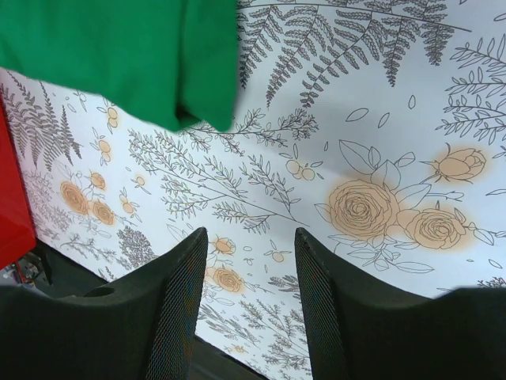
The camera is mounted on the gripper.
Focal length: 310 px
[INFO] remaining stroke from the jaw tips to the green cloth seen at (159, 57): 0.081 meters.
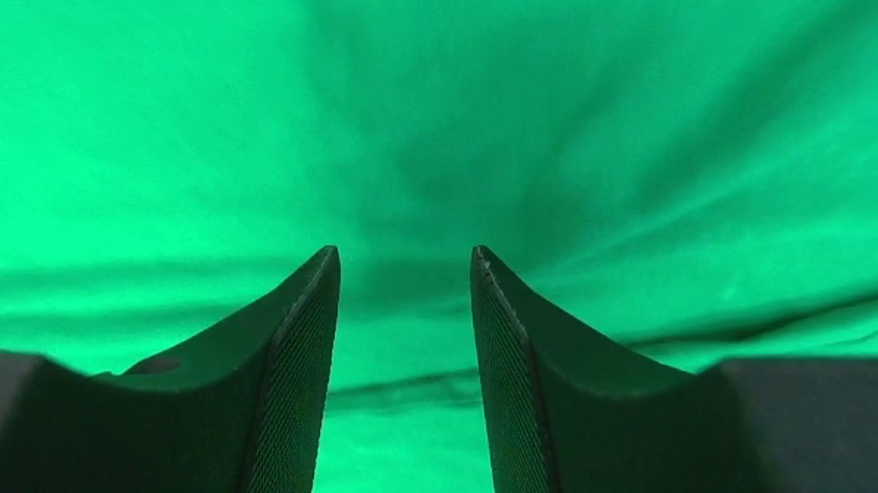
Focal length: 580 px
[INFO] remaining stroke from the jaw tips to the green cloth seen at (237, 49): 0.037 meters.
